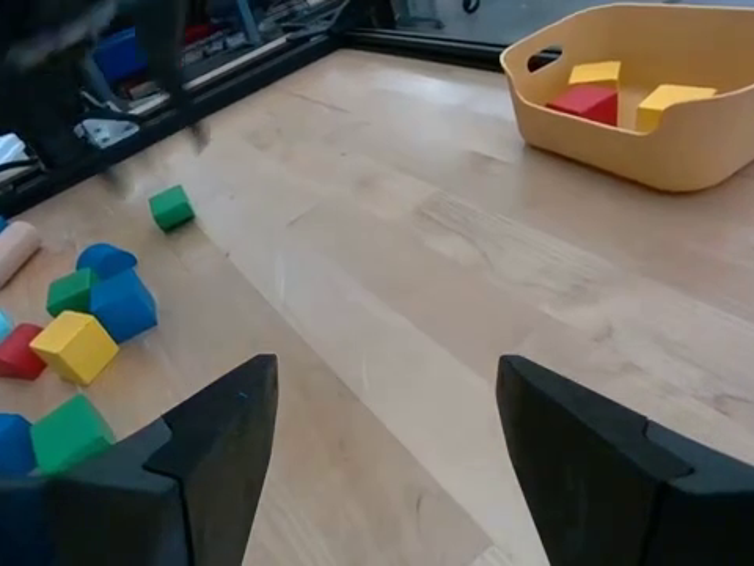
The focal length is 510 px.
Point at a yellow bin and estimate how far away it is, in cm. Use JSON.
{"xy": [750, 52], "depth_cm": 28.7}
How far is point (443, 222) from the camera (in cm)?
32.1
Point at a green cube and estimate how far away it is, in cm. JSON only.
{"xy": [73, 433], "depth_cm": 24.3}
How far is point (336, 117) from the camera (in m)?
0.499
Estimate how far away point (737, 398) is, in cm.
18.7
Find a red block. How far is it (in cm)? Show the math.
Pixel: (13, 360)
Endpoints: (15, 327), (15, 378)
Size in the image = 378 - 327 = 51 px
True size ~ 3.3 cm
Distance from the camera = focal length * true size / size in the image = 510 * 3.3 / 51 = 33.0 cm
